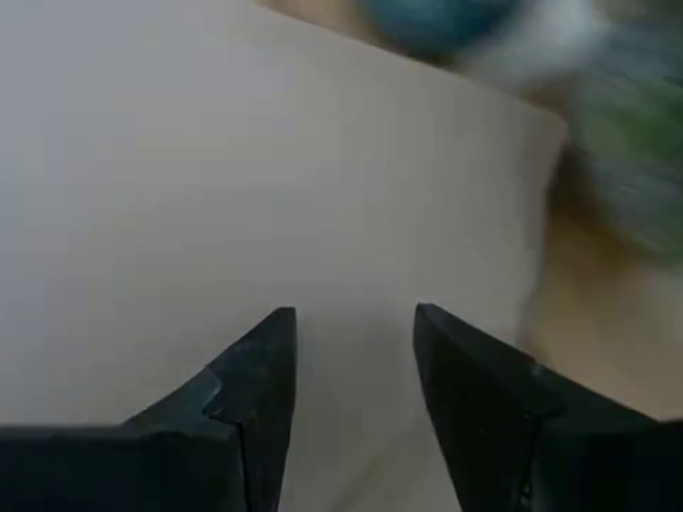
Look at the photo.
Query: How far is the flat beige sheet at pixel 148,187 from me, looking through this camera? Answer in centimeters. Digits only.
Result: 11.7
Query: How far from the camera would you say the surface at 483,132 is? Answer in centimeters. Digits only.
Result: 15.8
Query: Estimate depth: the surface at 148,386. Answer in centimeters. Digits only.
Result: 10.8
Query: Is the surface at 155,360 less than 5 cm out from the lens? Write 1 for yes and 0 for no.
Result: 0
